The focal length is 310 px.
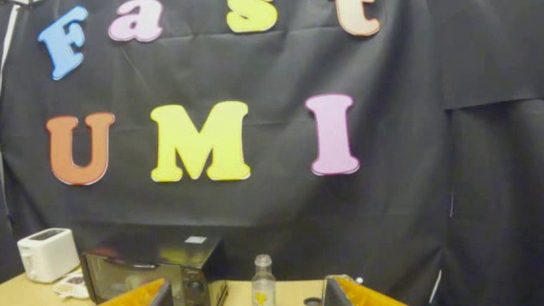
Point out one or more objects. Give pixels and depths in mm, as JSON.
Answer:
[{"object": "bottle", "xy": [261, 286], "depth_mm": 671}, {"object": "oven", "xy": [193, 295], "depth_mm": 605}]

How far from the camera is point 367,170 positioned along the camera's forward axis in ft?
3.410

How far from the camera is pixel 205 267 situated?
2.069 feet

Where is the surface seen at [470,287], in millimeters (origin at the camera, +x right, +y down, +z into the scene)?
(690, 496, 773)

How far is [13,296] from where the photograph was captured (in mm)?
574

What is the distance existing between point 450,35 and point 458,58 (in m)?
0.124

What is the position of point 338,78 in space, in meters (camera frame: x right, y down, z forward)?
(0.248, -0.309, 1.073)

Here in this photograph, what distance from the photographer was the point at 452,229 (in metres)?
0.971

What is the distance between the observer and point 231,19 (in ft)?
3.594

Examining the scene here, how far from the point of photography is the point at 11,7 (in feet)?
2.564

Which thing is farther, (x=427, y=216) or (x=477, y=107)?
(x=427, y=216)

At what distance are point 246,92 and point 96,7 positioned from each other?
0.799 metres

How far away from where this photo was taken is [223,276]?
78.2 centimetres

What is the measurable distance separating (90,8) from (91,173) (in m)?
0.804

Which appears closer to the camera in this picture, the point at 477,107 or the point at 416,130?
the point at 477,107

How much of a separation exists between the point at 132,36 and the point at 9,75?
1.841 ft

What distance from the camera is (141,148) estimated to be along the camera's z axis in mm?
1034
